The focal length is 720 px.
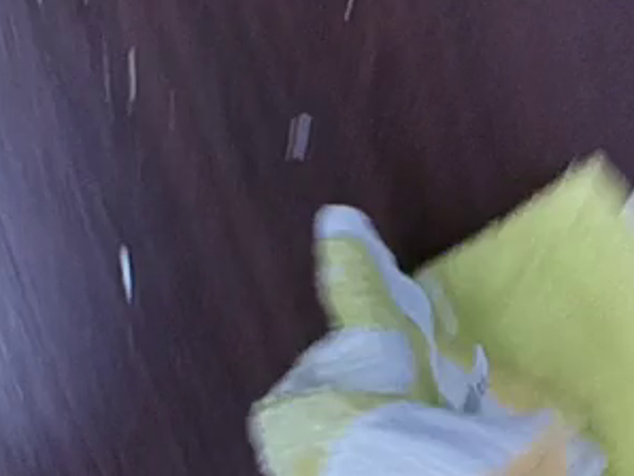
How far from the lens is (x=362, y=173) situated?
0.230m

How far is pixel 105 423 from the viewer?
22.6 cm

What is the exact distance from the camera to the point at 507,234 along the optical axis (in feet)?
0.749

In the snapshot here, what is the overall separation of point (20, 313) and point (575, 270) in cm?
17.9

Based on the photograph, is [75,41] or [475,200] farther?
[475,200]

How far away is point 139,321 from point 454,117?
121 mm

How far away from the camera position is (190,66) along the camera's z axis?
218 mm

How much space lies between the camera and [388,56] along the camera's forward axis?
0.745ft

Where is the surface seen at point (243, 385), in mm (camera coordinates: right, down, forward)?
(-24, 48, 231)

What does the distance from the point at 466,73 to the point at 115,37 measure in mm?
113

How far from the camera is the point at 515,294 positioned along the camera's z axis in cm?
22.5

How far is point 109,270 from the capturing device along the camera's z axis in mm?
221

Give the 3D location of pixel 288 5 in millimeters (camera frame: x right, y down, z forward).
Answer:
(-10, -74, 221)

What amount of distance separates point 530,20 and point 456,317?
0.344ft

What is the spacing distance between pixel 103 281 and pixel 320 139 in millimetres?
81

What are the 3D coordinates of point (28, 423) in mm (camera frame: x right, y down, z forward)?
(-97, 60, 222)

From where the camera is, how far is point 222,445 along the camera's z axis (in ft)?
0.763

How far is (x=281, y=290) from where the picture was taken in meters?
0.230

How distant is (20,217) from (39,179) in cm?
1.3

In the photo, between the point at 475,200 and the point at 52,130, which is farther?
the point at 475,200
